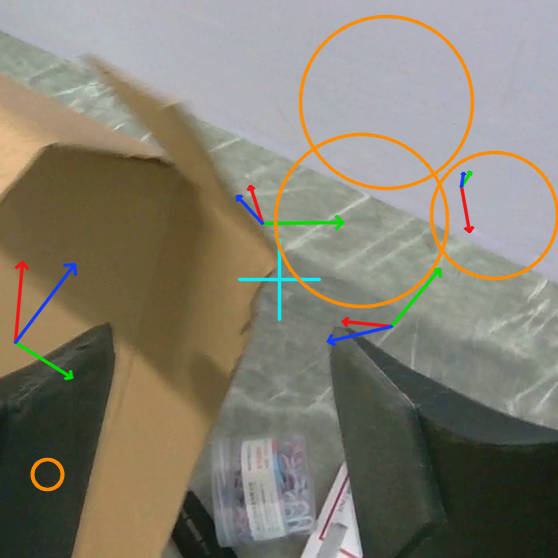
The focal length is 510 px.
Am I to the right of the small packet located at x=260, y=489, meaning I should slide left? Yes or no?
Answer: no
